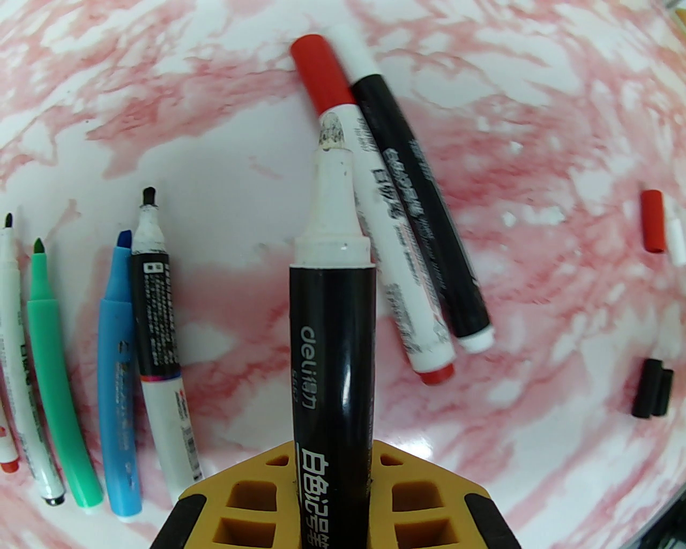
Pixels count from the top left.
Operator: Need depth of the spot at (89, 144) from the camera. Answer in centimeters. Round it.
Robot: The spot at (89, 144) sits about 12 centimeters away.
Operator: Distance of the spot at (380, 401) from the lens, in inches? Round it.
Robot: Roughly 5 inches from the viewpoint.
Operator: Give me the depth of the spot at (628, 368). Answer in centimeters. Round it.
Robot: That's 15 centimeters.
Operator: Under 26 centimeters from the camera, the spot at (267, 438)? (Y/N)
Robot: Y
